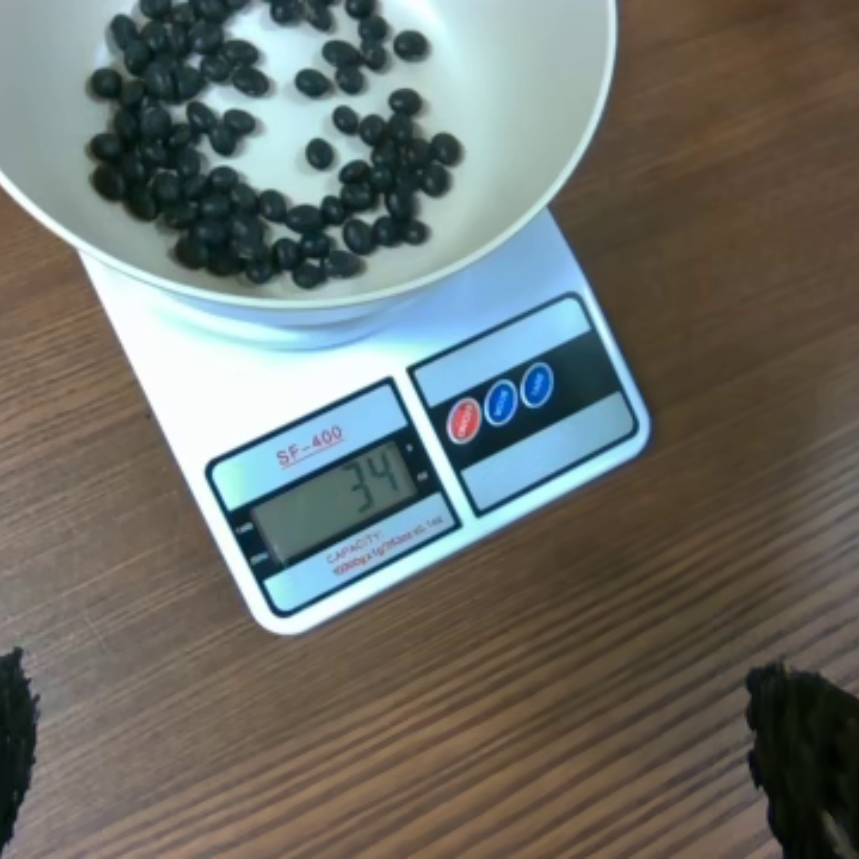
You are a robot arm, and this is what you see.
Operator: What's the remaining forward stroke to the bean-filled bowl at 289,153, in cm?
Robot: 18.9 centimetres
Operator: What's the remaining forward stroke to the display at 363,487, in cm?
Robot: 14.9 centimetres
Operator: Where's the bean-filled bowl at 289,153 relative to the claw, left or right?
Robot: Left
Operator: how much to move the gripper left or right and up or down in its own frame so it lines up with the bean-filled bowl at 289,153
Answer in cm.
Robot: Left: 3.8 centimetres, up: 4.3 centimetres
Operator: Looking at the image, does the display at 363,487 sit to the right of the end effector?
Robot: No
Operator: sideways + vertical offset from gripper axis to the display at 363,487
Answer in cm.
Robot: Left: 1.5 centimetres, down: 5.6 centimetres
